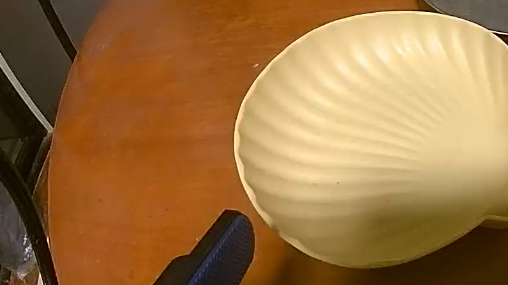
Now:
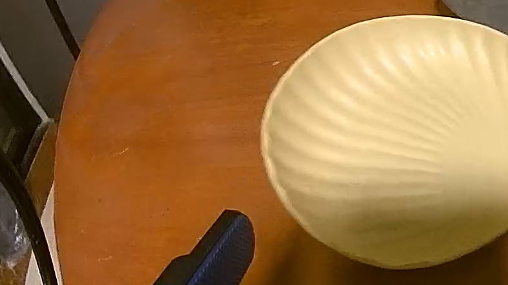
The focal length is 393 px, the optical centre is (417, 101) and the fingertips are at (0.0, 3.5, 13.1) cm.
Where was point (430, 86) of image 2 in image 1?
[407, 82]
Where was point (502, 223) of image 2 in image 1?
[474, 221]
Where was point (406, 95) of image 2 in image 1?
[382, 92]
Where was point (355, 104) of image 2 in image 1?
[329, 102]
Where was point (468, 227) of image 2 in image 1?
[444, 224]
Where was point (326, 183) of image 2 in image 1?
[299, 184]
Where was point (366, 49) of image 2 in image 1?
[341, 47]
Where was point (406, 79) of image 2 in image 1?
[382, 76]
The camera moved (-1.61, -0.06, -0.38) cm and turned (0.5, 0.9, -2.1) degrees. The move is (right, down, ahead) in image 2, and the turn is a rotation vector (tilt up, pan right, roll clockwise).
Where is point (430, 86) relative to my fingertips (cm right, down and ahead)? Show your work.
Same point in image 1: (407, 82)
Lens distortion: small
Without the rotation = (407, 82) rotated by (-0.5, -0.9, 2.1) degrees = (401, 85)
Disparity in x = 401 - 430 = -29 px
Pixels from centre = 401 - 417 = -16 px
Depth = (focal length * move right - pixels from centre * move ahead) / disparity = (393 * (-1.61) - (-16) * (-0.38)) / (-29) = (-632.73 - 6.08) / (-29) = -638.81 / (-29) = 22.0 cm
Right of the camera = (x - centre x) * depth / focal length = (430 - 417) * 22.0 / 393 = 0.7 cm
Down from the camera = (y - centre y) * depth / focal length = (86 - 101) * 22.0 / 393 = -0.8 cm
From the fingertips = (right, down, depth) - fingertips = (0.7, -0.8, 22.0) - (0.0, 3.5, 13.1) = (0.7, -4.3, 8.9) cm
Between the fingers? no
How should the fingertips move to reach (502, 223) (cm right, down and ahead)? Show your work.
Same point in image 1: (474, 221)
Lens distortion: small
Without the rotation = (474, 221) rotated by (-0.5, -0.9, 2.1) degrees = (463, 226)
Disparity in x = 463 - 502 = -39 px
Pixels from centre = 463 - 417 = 46 px
Depth = (focal length * move right - pixels from centre * move ahead) / disparity = (393 * (-1.61) - 46 * (-0.38)) / (-39) = (-632.73 - (-17.48)) / (-39) = -615.25 / (-39) = 15.8 cm
Right of the camera ~ 3.6 cm
Down from the camera ~ 5.2 cm
From the fingertips = (right, down, depth) - fingertips = (3.6, 5.2, 15.8) - (0.0, 3.5, 13.1) = (3.6, 1.7, 2.7) cm
Between the fingers? no
